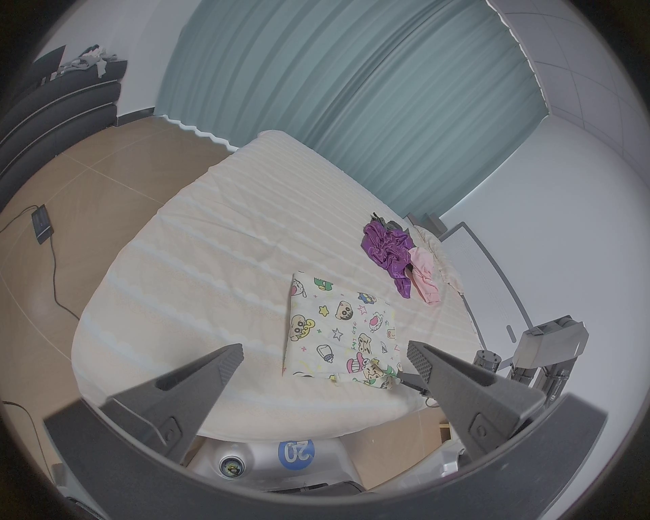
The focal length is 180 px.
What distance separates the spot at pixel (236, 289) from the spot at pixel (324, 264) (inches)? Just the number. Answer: 9.5
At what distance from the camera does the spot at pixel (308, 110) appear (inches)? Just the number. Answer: 45.7
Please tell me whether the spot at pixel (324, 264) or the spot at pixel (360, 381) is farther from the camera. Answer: spot at pixel (324, 264)
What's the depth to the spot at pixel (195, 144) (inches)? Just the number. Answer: 43.2
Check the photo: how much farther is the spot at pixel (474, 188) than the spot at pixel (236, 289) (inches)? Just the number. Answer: 51.9
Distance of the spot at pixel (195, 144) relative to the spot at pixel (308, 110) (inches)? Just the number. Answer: 38.8
